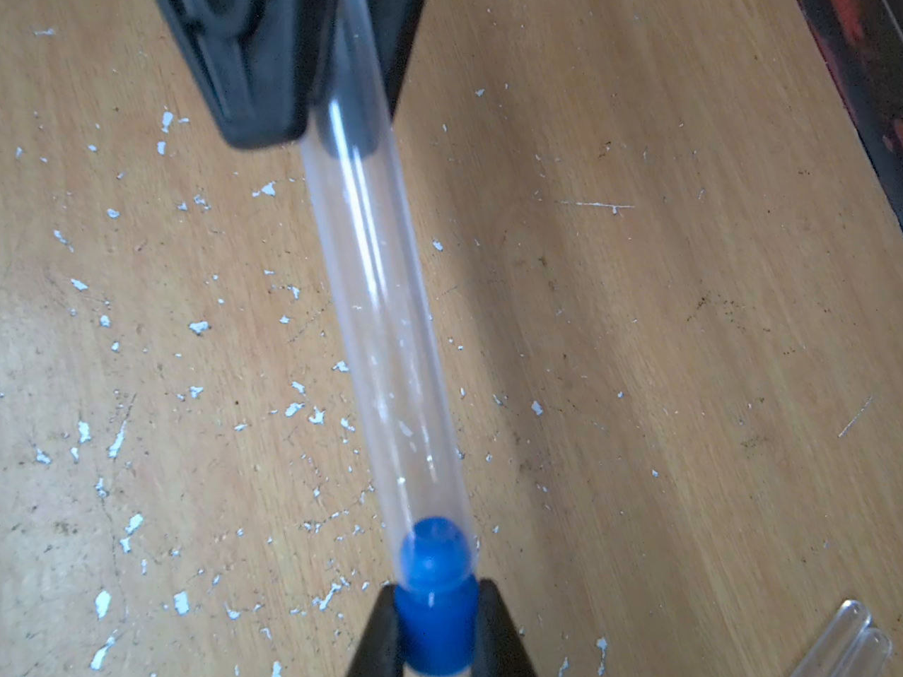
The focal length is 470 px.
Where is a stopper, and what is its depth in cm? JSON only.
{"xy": [433, 632], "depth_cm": 8.3}
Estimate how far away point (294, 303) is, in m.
0.243
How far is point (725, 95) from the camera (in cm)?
37.9
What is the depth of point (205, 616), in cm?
20.2
